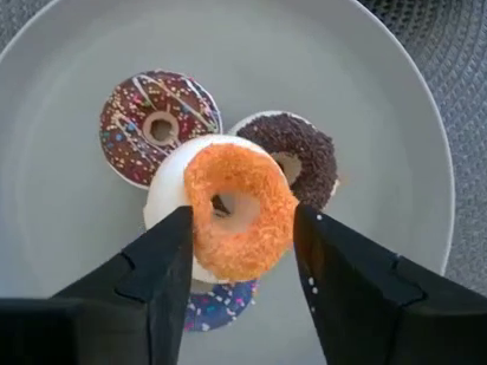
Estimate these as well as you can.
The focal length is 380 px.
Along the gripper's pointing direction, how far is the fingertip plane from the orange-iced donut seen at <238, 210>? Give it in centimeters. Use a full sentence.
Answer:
The along-axis distance from the fingertips to the orange-iced donut seen at <238, 210> works out to 0.7 cm.
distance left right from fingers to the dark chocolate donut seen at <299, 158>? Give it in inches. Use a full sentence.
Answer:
The TCP must translate sideways to align with the dark chocolate donut seen at <299, 158>, by 1.2 in to the right.
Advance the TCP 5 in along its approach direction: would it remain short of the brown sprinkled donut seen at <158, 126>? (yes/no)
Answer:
no
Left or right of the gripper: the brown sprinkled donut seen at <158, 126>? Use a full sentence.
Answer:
Relative to the end effector, the brown sprinkled donut seen at <158, 126> falls on the left.
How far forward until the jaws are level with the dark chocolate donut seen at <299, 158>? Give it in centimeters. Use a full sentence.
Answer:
The axial distance from the jaws to the dark chocolate donut seen at <299, 158> is 4.3 cm.
